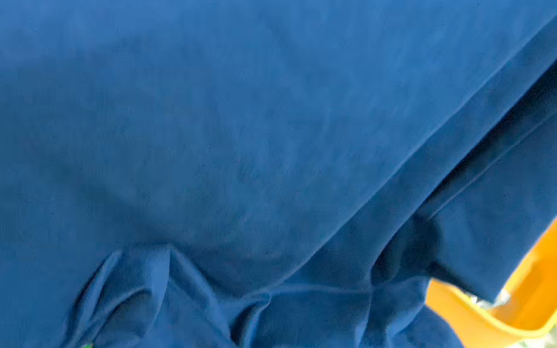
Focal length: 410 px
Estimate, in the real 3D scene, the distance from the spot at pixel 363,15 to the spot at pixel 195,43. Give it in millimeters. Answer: About 53 millimeters
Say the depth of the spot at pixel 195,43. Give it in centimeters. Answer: About 11.8 centimeters
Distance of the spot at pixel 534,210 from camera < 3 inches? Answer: No
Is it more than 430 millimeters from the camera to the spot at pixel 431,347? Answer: No
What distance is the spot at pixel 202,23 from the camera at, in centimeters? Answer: About 11.5 centimeters
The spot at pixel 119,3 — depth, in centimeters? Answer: About 9.9 centimeters
